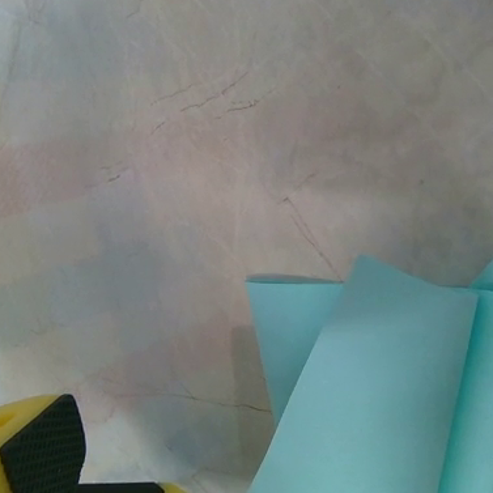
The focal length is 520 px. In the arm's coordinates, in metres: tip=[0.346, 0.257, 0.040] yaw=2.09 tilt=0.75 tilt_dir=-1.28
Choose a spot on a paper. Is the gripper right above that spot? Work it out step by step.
Paper: at (351, 466)
Spot straight below the gripper: (331, 390)
Error right in the image ≈ 0.005 m
Error up in the image ≈ -0.015 m
Image right, in the arm's axes = (cos(yaw), sin(yaw)) = (cos(2.09), sin(2.09)) = (-0.496, 0.868)
Image up, in the arm's axes = (-sin(yaw), cos(yaw)) = (-0.868, -0.496)
Move = error right × image right + error up × image up = 0.005 × (-0.496, 0.868) + (-0.015) × (-0.868, -0.496) = (0.011, 0.012) m
New position = tip + move = (0.346, 0.257) + (0.011, 0.012) = (0.357, 0.269) m
Length of the move = √(0.011² + 0.012²) = 0.016 m
Lined up (within 0.02 m)? 0.016 < 0.02, so yes
